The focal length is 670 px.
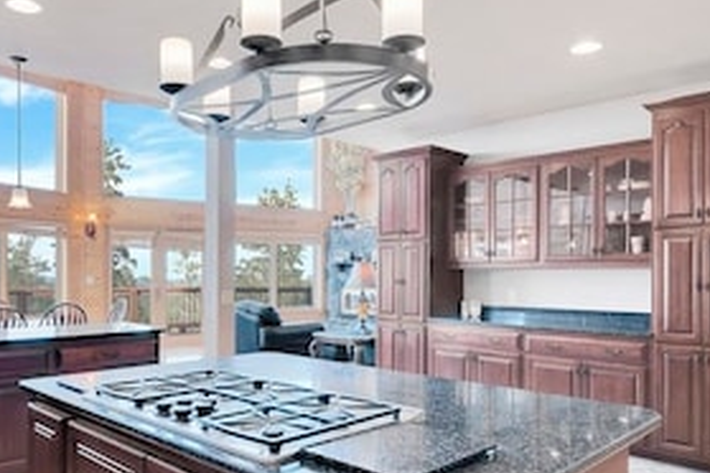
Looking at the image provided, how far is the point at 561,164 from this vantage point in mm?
5731

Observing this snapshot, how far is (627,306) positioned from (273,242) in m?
7.26

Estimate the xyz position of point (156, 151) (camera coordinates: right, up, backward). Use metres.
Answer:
(-3.11, 1.33, -10.03)

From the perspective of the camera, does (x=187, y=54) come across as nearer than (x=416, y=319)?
Yes

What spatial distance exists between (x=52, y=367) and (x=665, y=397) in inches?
160

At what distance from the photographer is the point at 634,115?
565 cm

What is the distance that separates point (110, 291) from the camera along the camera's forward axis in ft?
30.6

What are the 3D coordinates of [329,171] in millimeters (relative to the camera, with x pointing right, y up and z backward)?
(-556, 1236, -12609)

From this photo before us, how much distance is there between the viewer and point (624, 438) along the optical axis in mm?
1944

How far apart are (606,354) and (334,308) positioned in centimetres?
777

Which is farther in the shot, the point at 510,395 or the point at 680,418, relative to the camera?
the point at 680,418

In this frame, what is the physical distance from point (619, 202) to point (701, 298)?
1027 millimetres

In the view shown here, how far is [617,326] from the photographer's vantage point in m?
5.47

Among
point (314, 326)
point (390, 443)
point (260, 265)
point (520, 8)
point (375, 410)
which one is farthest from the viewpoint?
point (260, 265)

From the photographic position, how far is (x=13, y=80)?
332 inches

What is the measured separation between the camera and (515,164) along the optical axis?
19.6 ft

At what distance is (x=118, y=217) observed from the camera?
30.8 feet

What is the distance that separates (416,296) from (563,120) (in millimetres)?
1999

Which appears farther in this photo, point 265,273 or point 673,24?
point 265,273

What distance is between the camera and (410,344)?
6.21 metres

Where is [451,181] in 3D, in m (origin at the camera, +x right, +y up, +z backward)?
(0.86, 0.52, -6.44)

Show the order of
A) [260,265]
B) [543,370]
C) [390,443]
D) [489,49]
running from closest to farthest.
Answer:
[390,443]
[489,49]
[543,370]
[260,265]

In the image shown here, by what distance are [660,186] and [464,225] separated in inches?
71.9
